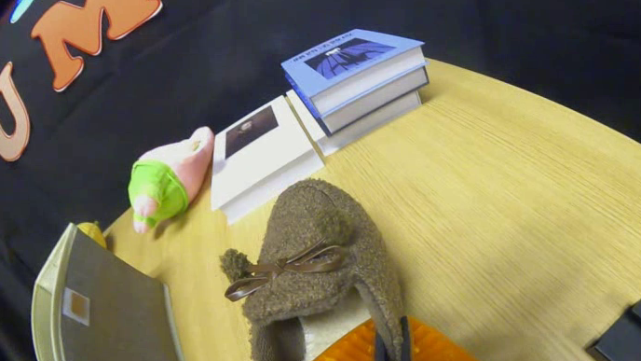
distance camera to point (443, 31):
70 centimeters
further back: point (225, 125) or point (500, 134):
Point (225, 125)
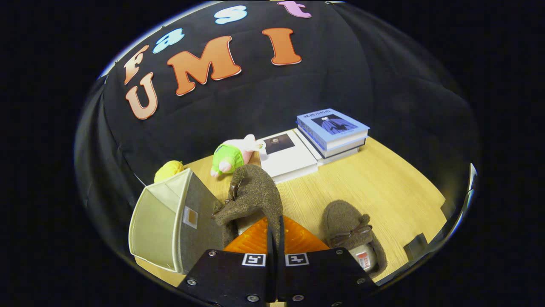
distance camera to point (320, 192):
33 centimeters
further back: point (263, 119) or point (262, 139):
Point (263, 119)
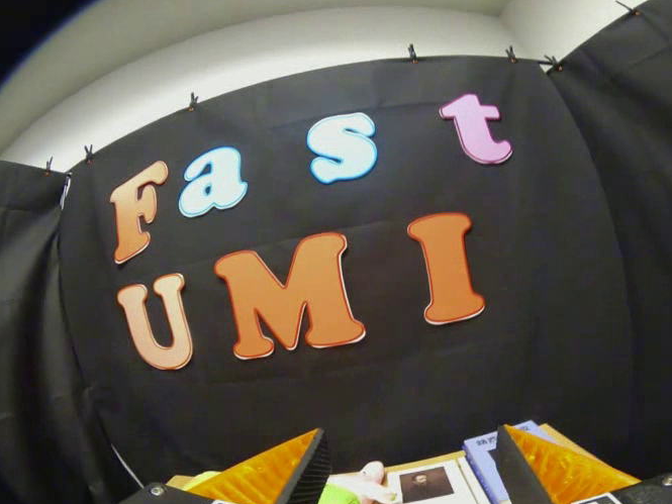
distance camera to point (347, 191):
88 centimeters
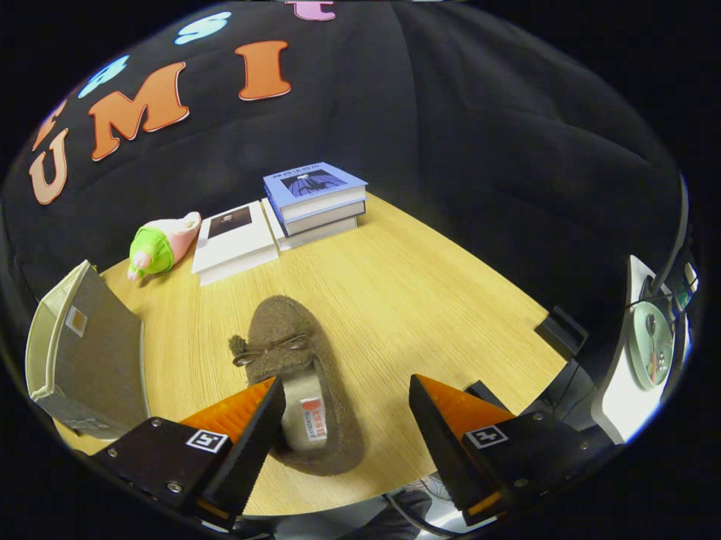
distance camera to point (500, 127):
50 centimeters
